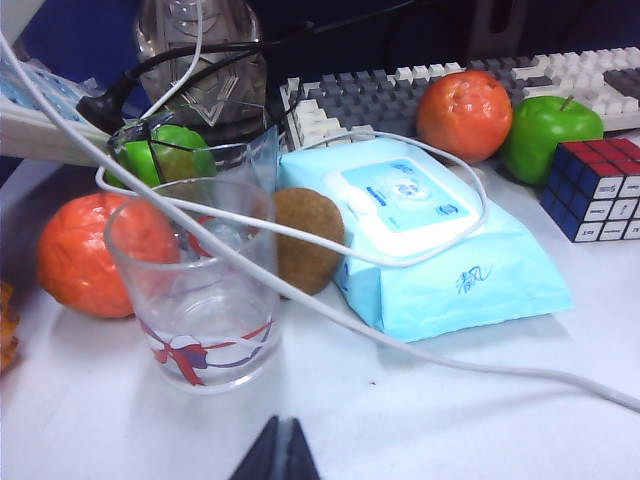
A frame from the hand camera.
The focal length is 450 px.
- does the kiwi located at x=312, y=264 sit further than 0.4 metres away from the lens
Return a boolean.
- False
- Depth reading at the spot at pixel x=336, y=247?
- Around 0.225 metres.
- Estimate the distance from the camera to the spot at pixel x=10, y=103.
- Around 0.259 metres.
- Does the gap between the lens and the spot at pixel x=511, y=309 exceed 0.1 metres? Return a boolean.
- True
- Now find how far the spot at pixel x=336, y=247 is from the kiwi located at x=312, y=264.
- Around 0.055 metres.
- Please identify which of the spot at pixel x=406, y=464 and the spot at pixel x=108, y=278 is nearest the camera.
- The spot at pixel x=406, y=464.
